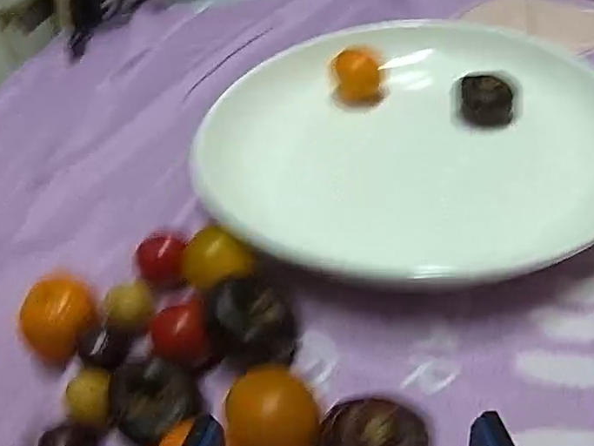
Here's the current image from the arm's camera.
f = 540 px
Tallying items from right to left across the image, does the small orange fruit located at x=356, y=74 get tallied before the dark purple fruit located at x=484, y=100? No
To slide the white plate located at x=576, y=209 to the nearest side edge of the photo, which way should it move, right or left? Right
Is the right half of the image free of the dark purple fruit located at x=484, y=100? No
